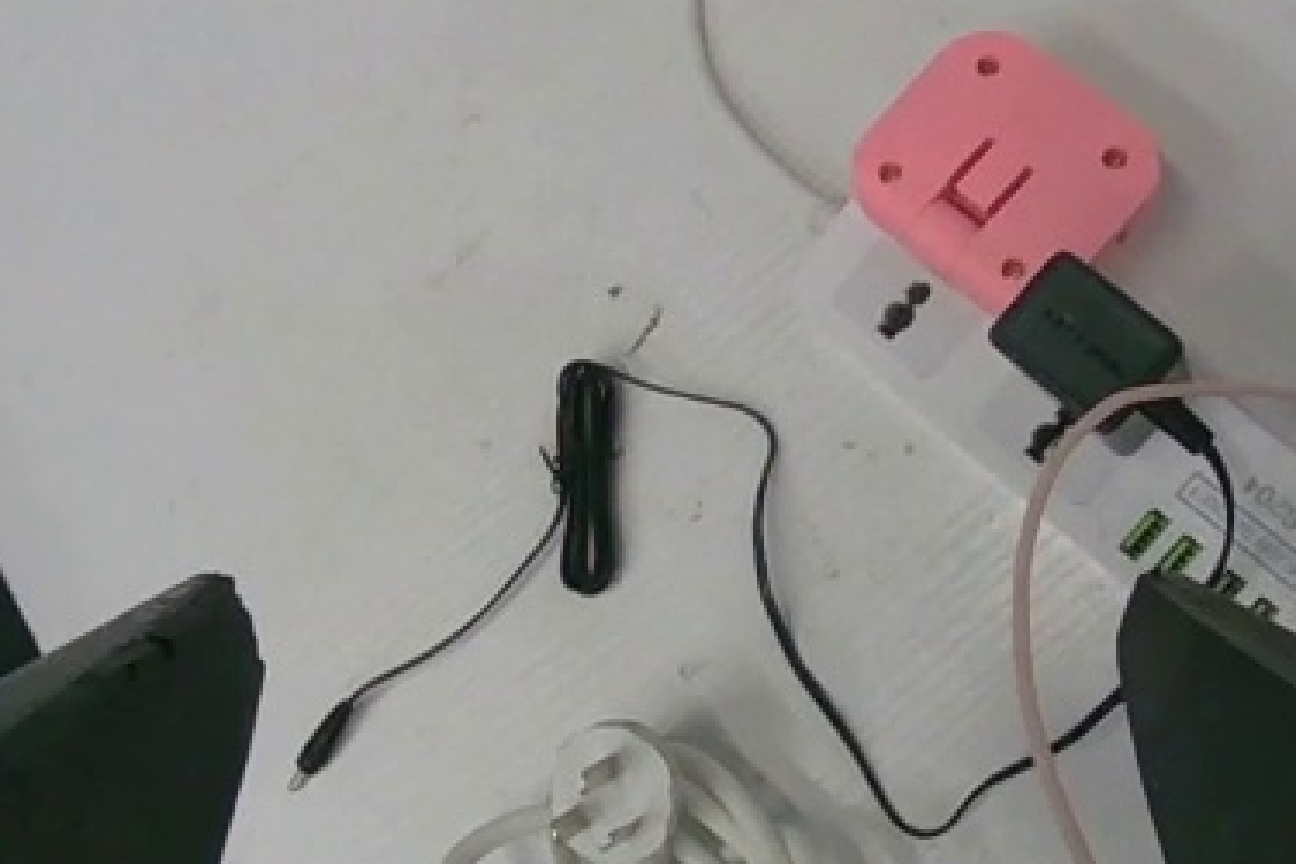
Suppose another picture is butted against this photo's right edge. Is the pink adapter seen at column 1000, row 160 nearer that shared border than the opposite edge? yes
If the white power strip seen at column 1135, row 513 were pushed directly toward the centre of the photo, which way would it move in the image, right or left? left
If the camera rolled a half turn around its lens axis, which side of the image would the white power strip be on, left or right? left
Within the frame, could more equal-width items be lined up side by side to the left of the pink adapter than to its right? yes
If your eyes travel up the frame, which of the white power strip or the pink adapter is the final one they meet? the pink adapter
